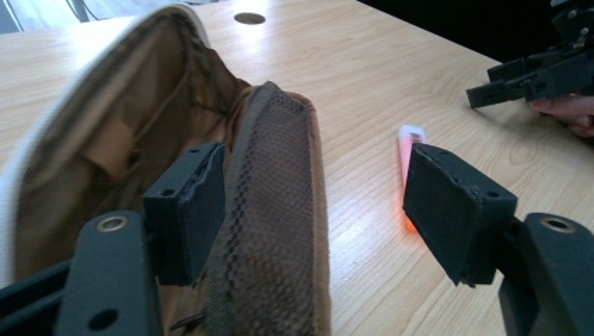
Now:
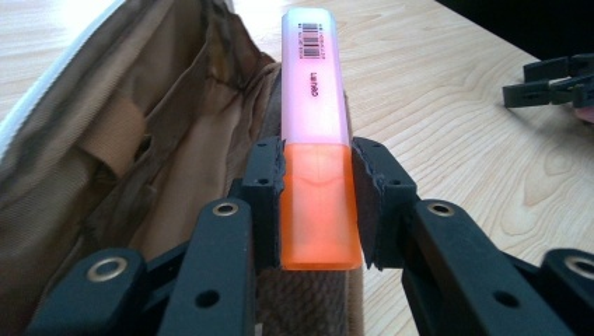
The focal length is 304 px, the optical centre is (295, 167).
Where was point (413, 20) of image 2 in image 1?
[383, 39]
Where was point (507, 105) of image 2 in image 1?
[473, 106]
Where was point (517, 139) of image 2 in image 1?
[483, 135]
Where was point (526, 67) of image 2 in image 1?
[489, 71]
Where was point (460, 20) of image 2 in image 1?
[427, 35]
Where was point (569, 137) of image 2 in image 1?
[532, 129]
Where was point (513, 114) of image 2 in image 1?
[479, 113]
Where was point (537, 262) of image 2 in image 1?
hidden
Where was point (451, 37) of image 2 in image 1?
[419, 50]
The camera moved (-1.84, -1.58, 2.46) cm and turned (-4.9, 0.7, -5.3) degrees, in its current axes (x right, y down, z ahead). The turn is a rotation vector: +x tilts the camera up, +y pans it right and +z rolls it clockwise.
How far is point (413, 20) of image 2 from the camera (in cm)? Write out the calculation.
Same point in image 1: (383, 39)
Lens distortion: small
Without the rotation = (383, 39) rotated by (4.9, -0.7, 5.3) degrees = (395, 17)
Parallax in x = 395 - 413 = -18 px
Pixels from centre = 395 - 295 = 100 px
Depth = (focal length × move right - pixels from centre × move ahead) / parallax = (304 × (-1.84) - 100 × 2.46) / (-18) = (-559.36 - 246) / (-18) = -805.36 / (-18) = 44.7 cm
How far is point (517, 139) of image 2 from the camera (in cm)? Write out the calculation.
Same point in image 1: (483, 135)
Lens distortion: small
Without the rotation = (483, 135) rotated by (4.9, -0.7, 5.3) degrees = (483, 126)
Parallax in x = 483 - 517 = -34 px
Pixels from centre = 483 - 295 = 188 px
Depth = (focal length × move right - pixels from centre × move ahead) / parallax = (304 × (-1.84) - 188 × 2.46) / (-34) = (-559.36 - 462.48) / (-34) = -1021.84 / (-34) = 30.1 cm
